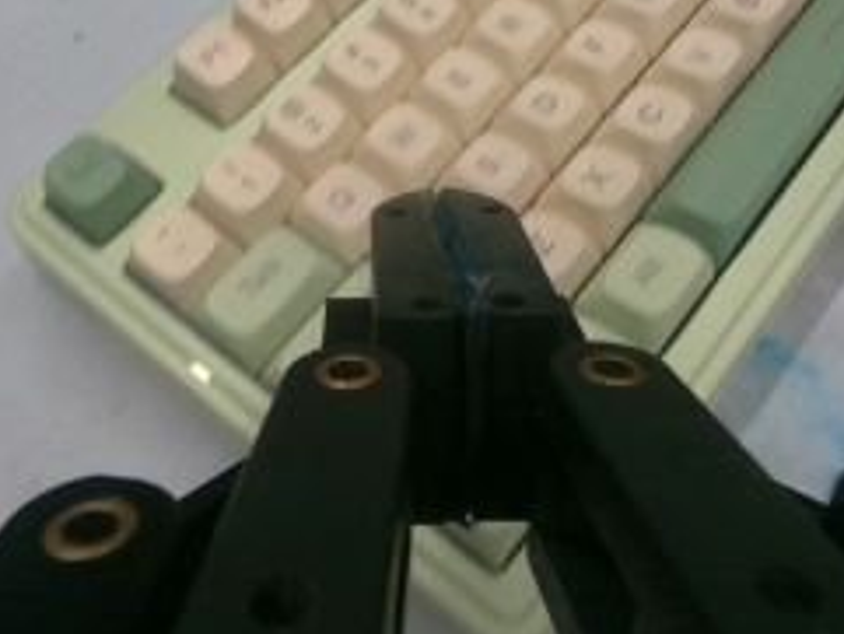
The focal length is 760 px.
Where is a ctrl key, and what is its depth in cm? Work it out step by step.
Position in the image: (103, 187)
Edges: (62, 152), (129, 219)
Span in the image = sqrt((129 - 62)^2 + (219 - 152)^2) = 95 px
Actual span: about 1.9 cm
Distance = focal length * actual span / span in the image = 760 * 1.9 / 95 = 15.2 cm
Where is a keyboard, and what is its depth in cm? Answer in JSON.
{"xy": [639, 57], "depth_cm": 16.2}
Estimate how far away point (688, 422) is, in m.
0.07
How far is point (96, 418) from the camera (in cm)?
17.3
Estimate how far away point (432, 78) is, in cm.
16.2
